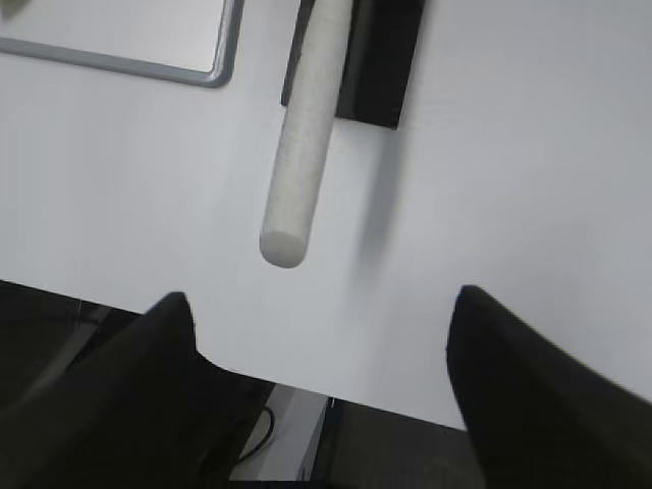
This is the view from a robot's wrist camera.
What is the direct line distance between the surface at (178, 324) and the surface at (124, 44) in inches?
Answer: 11.0
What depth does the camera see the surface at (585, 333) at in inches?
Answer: 12.8
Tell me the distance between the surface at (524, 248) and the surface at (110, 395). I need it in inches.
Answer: 11.6
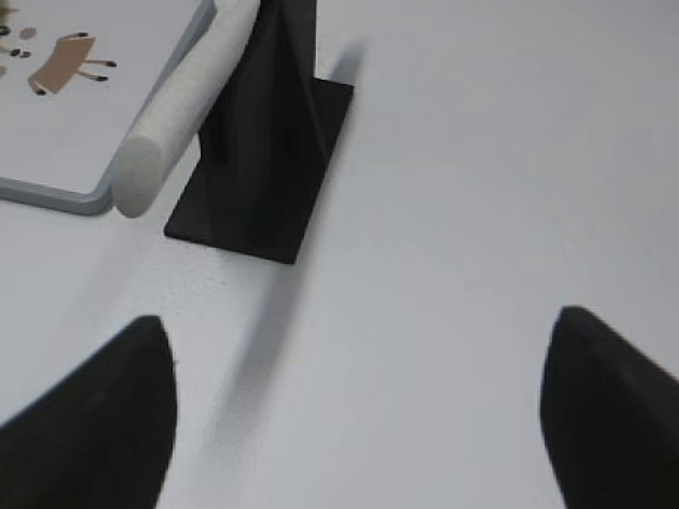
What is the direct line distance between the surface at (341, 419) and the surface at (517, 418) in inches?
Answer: 3.5
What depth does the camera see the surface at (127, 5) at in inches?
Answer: 21.1
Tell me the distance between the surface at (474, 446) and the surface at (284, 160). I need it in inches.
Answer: 8.1
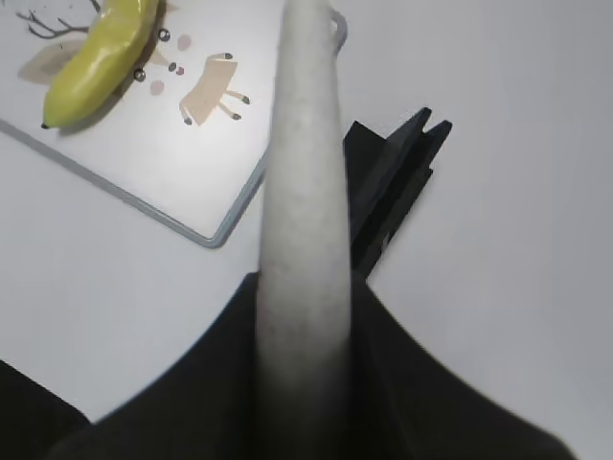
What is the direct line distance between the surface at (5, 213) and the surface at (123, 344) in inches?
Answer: 5.5
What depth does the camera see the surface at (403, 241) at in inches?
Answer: 15.4
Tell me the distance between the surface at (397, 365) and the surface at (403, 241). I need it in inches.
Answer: 12.6
